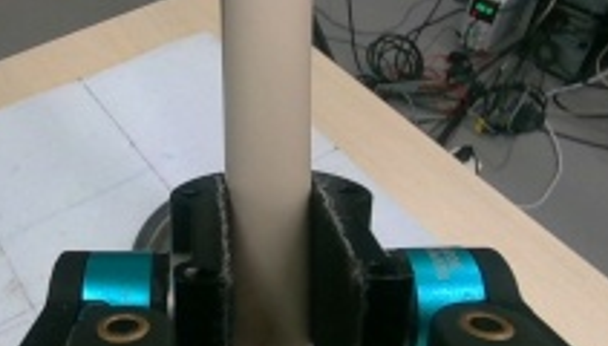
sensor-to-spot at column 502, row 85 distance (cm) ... 158
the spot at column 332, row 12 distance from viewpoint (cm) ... 183
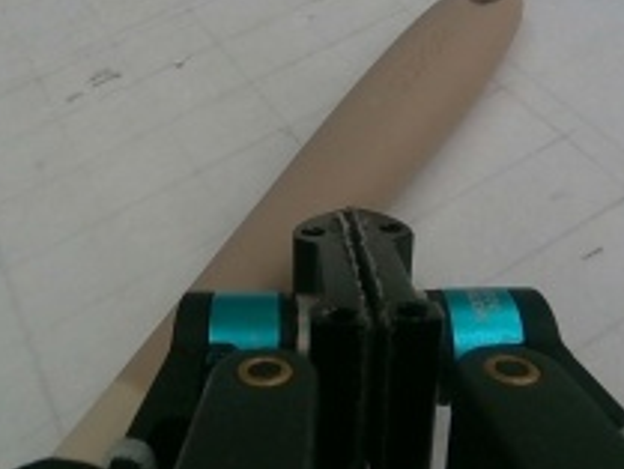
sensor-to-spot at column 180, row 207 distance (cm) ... 14
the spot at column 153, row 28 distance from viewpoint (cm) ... 18
